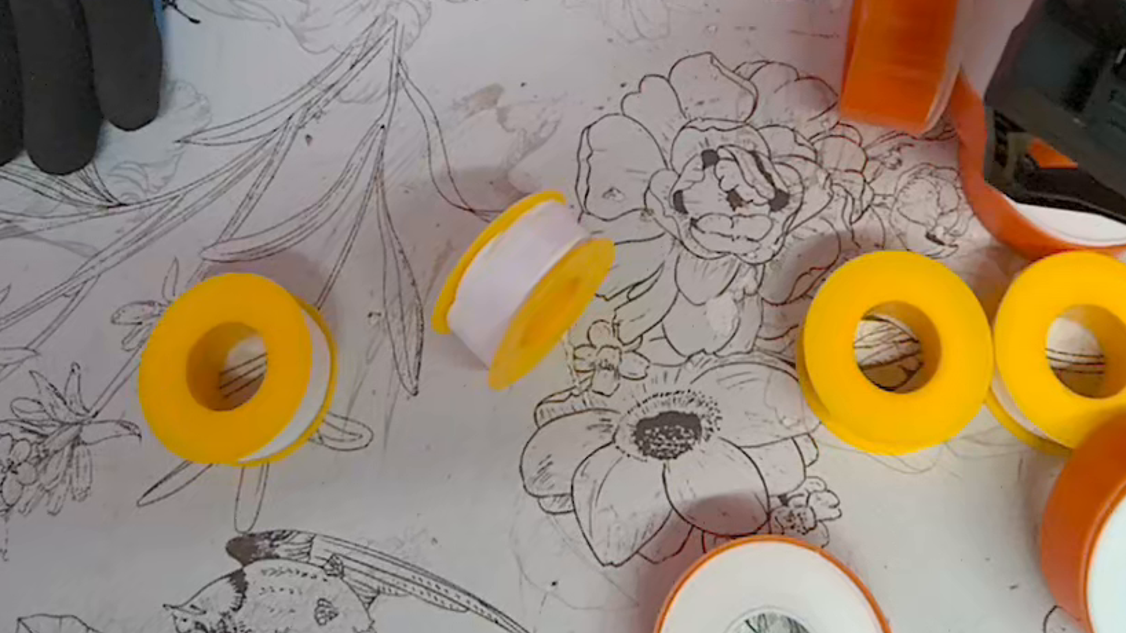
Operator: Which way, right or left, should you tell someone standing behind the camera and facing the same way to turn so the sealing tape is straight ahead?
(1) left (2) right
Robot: 2
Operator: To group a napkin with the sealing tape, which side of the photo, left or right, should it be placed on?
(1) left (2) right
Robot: 2
